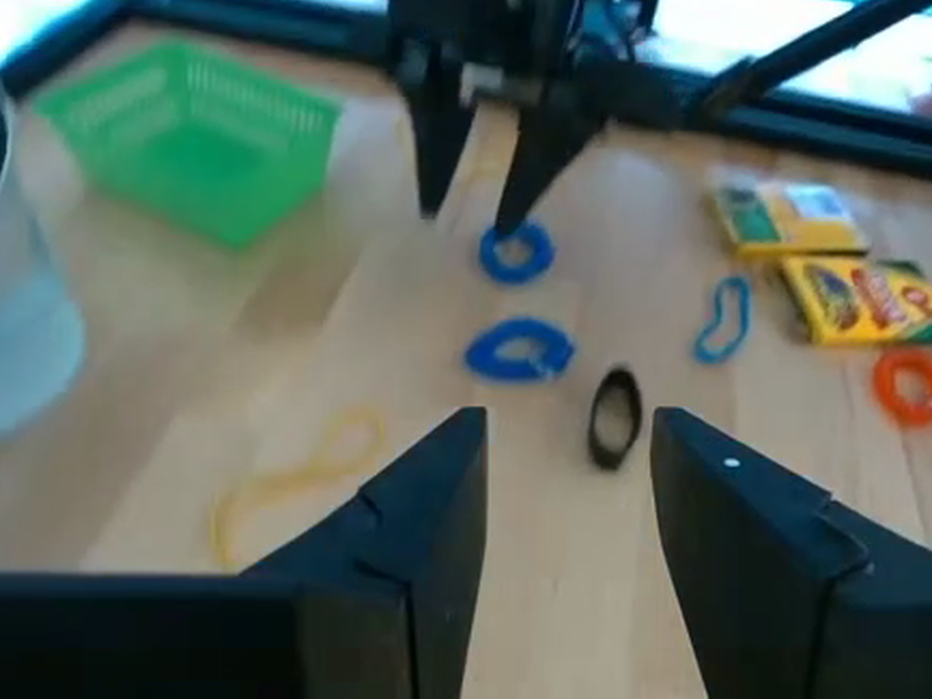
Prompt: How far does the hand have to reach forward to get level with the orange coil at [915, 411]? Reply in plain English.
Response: Something like 25.5 cm.

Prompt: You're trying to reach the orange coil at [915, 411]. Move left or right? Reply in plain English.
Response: I'd say right.

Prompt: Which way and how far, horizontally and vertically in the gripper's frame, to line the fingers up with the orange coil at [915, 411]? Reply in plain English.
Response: Go 22.2 cm right and 12.8 cm down.

